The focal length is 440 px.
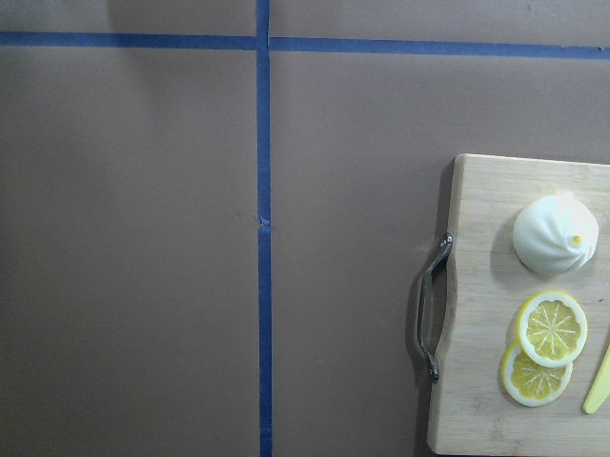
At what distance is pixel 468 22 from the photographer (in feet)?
1.115

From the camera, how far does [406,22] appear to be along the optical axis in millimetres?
336

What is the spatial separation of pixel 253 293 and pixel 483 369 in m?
0.191

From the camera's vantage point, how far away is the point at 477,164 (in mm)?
336

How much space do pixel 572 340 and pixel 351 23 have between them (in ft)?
0.979

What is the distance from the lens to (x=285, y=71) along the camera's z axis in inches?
13.11

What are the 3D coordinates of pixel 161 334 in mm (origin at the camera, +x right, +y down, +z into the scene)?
(-111, 80, 344)

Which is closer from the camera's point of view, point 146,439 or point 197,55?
point 197,55

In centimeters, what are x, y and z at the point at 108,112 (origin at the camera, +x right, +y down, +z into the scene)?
(-14.5, -8.7, 32.6)

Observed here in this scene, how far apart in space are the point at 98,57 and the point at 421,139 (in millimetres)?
248

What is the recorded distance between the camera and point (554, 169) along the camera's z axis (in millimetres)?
340

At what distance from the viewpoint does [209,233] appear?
340 mm

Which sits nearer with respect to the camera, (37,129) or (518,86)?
(37,129)

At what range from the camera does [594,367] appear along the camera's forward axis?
0.355 meters

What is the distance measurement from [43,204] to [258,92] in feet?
0.592

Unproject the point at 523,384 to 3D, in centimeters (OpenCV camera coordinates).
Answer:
(17.1, 12.0, 34.7)

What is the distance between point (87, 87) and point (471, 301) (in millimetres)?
330

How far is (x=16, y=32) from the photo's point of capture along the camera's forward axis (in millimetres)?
317

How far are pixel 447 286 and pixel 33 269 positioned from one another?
318 millimetres

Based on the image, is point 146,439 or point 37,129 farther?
point 146,439

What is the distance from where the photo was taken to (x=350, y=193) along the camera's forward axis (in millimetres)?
345
